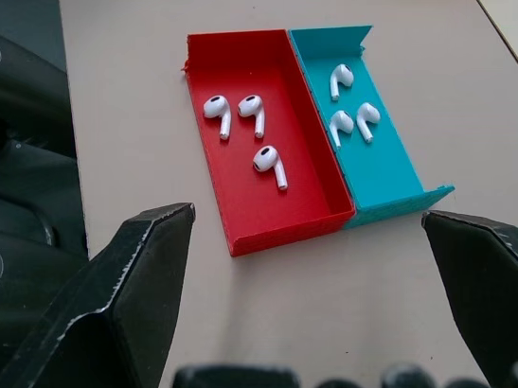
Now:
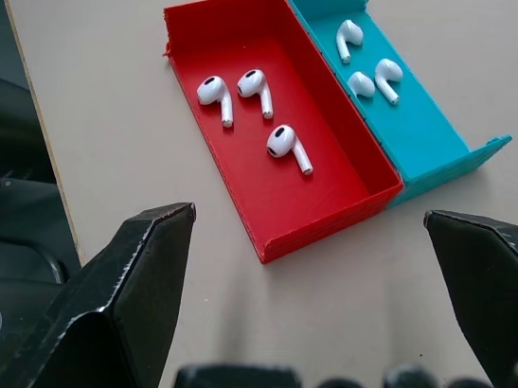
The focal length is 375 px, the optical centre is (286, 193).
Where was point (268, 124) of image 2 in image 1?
[258, 142]
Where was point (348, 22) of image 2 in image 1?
[342, 66]
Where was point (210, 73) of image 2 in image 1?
[217, 92]
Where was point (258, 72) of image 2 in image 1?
[256, 98]
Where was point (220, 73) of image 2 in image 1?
[225, 93]
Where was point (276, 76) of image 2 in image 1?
[272, 103]
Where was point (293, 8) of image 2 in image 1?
[295, 50]
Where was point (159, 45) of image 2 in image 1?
[179, 60]
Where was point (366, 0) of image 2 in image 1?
[362, 48]
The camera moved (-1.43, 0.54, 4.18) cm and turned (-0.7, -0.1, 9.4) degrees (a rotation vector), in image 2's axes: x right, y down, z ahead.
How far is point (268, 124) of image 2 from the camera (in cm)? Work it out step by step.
In image 1: (258, 142)
Lens distortion: small
Corrected for the turn = (258, 142) rotated by (0.7, 0.1, -9.4) degrees = (250, 143)
Parallax in y = 143 − 124 = 19 px
Pixels from centre = 143 − 193 = -50 px
Depth = (focal length × move down − pixels from centre × move ahead) ÷ parallax = (375 × 0.54 − (-50) × 4.18) ÷ 19 = (202.5 − (-209)) ÷ 19 = 411.5 ÷ 19 = 21.7 cm
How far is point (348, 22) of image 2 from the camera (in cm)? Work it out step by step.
In image 1: (342, 66)
Lens distortion: small
Corrected for the turn = (342, 66) rotated by (0.7, 0.1, -9.4) degrees = (321, 53)
Parallax in y = 53 − 22 = 31 px
Pixels from centre = 53 − 193 = -140 px
Depth = (focal length × move down − pixels from centre × move ahead) ÷ parallax = (375 × 0.54 − (-140) × 4.18) ÷ 31 = (202.5 − (-585.2)) ÷ 31 = 787.7 ÷ 31 = 25.4 cm
